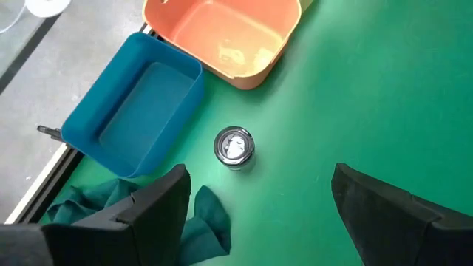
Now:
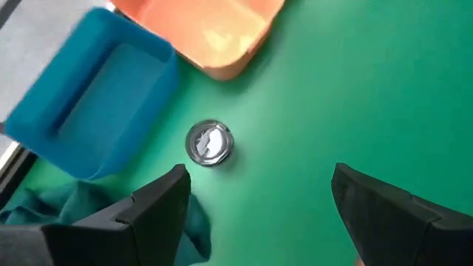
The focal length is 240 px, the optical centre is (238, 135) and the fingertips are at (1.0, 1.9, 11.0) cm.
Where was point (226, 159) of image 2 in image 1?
[247, 161]
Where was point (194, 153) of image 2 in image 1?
[221, 155]
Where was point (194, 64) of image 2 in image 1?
[221, 75]
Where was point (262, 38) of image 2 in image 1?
[280, 52]
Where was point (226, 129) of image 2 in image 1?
[248, 134]
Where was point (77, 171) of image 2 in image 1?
[118, 170]
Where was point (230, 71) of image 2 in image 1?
[253, 81]
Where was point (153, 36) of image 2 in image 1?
[182, 55]
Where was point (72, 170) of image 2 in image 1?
[114, 169]
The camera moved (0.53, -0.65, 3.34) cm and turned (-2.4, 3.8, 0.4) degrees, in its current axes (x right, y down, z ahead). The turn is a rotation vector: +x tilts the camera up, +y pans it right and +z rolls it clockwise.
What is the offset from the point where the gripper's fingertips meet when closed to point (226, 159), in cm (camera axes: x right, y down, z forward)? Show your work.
In image 1: (247, 161)
Lens distortion: small
Without the rotation = (247, 161) rotated by (2.4, -3.8, -0.4) degrees = (231, 151)
Disparity in y = 151 - 159 = -8 px, too small to triangulate
Depth ≈ 22.7 cm
Right of the camera = (x - centre x) × depth / focal length = (226 - 238) × 22.7 / 240 = -1.1 cm
Down from the camera = (y - centre y) × depth / focal length = (159 - 135) × 22.7 / 240 = 2.3 cm
Offset = (right, down, depth) - fingertips = (-1.1, 2.3, 22.7) - (1.0, 1.9, 11.0) = (-2.1, 0.4, 11.7) cm
Between the fingers? no
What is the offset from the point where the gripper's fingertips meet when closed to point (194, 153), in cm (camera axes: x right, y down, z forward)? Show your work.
In image 1: (221, 155)
Lens distortion: small, but there's too little parallax to triangulate reliably
Depth ≈ 22.0 cm
Right of the camera = (x - centre x) × depth / focal length = (194 - 238) × 22.0 / 240 = -4.0 cm
Down from the camera = (y - centre y) × depth / focal length = (153 - 135) × 22.0 / 240 = 1.6 cm
Offset = (right, down, depth) - fingertips = (-4.0, 1.6, 22.0) - (1.0, 1.9, 11.0) = (-5.0, -0.3, 11.0) cm
Between the fingers? no
